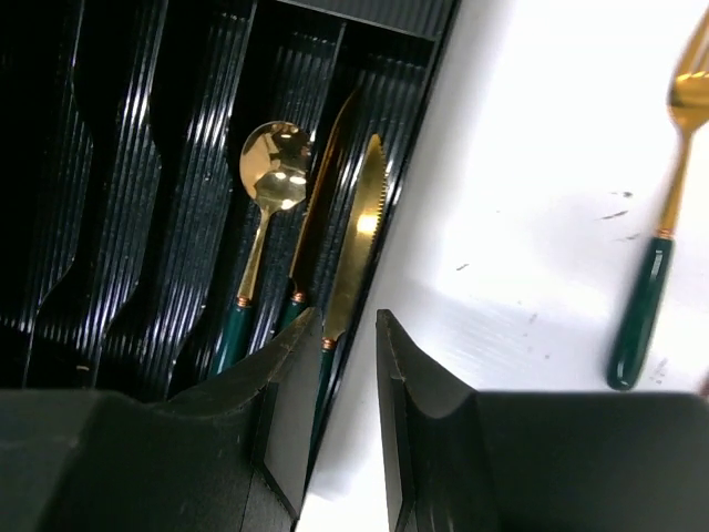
Give the horizontal offset in the image from the fingertips to the spoon seen at column 274, row 161. Give it in cm. Positive means left.
3.7

Would moving the gripper 9cm in its pointing direction leave it still before the ribbed black tray seen at column 134, row 100?
yes

Where does the green-handled utensil seen at column 688, row 104 sit, left or right, with respect to the gripper?
right

Along the gripper's pointing direction, would the green-handled utensil seen at column 688, row 104 lie beyond a 21cm advance?
no

Please say if the ribbed black tray seen at column 134, row 100 is on the left or right of the tool.
left

Measured only along the gripper's pointing direction, how far away from the fingertips is the spoon seen at column 274, row 161? Give it in cm.
8.4

